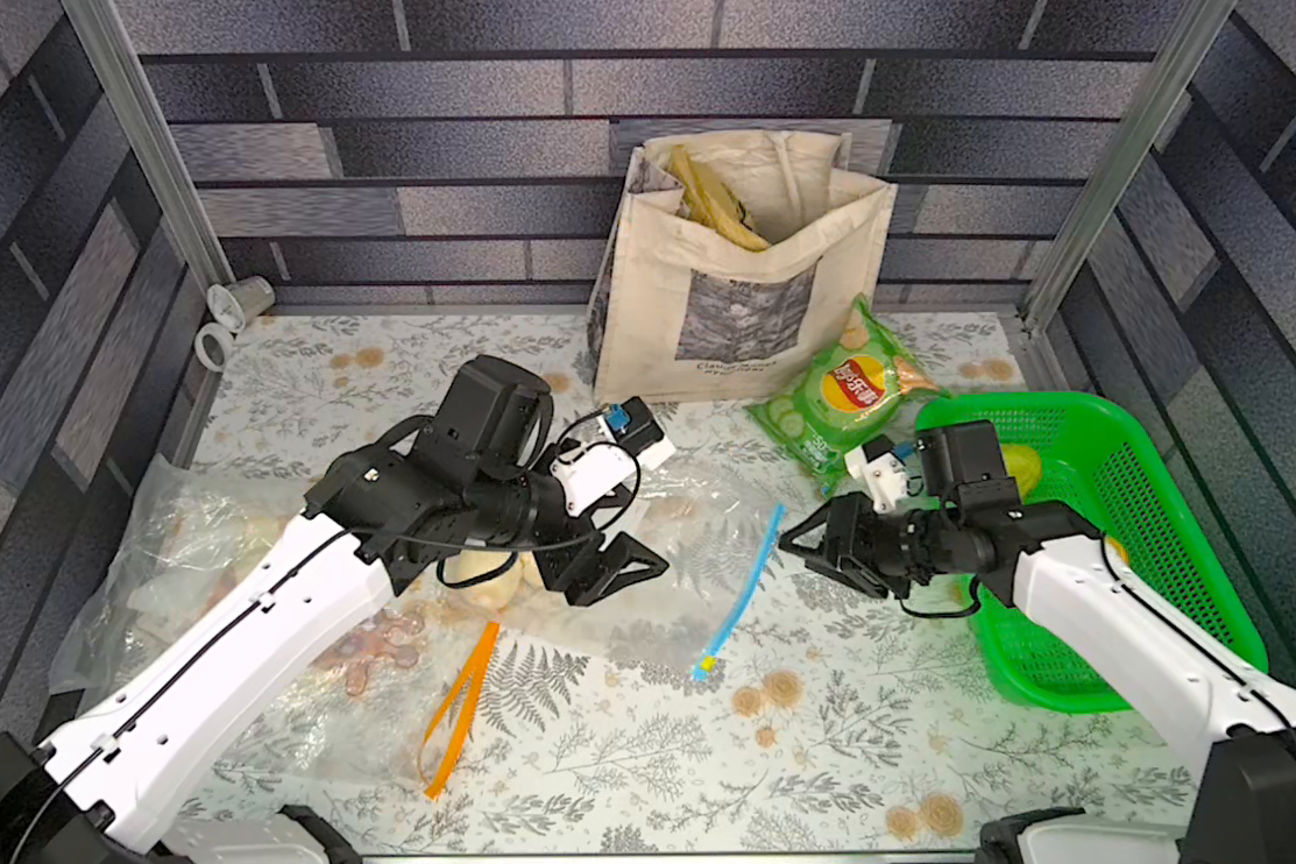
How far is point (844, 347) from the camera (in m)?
1.027
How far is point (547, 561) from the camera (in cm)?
63.5
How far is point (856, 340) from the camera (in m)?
1.019
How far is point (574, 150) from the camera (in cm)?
107.9
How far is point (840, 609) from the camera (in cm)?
94.7
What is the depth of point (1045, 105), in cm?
103.0
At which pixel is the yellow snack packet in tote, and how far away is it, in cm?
(710, 200), 96.7 cm
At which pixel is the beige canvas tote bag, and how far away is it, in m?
(682, 316), 1.010 m
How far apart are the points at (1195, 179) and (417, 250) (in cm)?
96.1
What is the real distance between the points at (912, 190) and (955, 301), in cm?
23.7
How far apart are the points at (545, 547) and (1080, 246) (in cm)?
93.4
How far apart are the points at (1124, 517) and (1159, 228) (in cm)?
35.0
